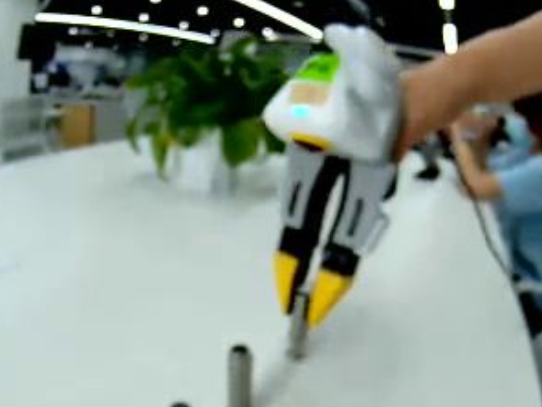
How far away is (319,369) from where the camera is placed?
285 mm

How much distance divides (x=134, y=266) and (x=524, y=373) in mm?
425

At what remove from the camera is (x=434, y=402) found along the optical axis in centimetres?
24.7

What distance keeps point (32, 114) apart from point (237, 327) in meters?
3.110

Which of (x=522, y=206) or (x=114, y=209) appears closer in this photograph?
(x=114, y=209)

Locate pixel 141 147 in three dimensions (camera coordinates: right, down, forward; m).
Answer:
(-0.278, -0.124, 0.800)

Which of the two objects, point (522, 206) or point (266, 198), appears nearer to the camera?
point (266, 198)

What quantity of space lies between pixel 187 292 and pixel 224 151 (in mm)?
343

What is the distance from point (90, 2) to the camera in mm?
4992

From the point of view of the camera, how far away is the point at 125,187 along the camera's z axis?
28.98 inches

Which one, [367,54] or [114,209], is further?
[114,209]

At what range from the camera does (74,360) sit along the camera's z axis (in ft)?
0.866

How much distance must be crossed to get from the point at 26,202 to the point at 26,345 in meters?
0.439

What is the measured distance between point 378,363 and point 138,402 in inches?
7.61

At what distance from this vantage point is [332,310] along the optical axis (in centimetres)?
37.2

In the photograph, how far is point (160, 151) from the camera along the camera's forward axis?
2.402 feet

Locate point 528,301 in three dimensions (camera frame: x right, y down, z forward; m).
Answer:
(0.726, 0.263, 0.901)

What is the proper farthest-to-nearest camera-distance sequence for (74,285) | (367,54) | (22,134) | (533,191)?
(22,134) > (533,191) > (74,285) > (367,54)

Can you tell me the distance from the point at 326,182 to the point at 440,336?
19.3 cm

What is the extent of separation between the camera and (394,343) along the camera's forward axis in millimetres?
322

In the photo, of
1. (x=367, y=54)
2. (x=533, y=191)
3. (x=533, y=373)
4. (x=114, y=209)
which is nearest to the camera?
(x=367, y=54)

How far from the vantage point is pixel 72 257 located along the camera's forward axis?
43.2cm

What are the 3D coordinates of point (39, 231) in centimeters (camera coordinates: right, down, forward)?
(-34.1, 3.0, 49.7)
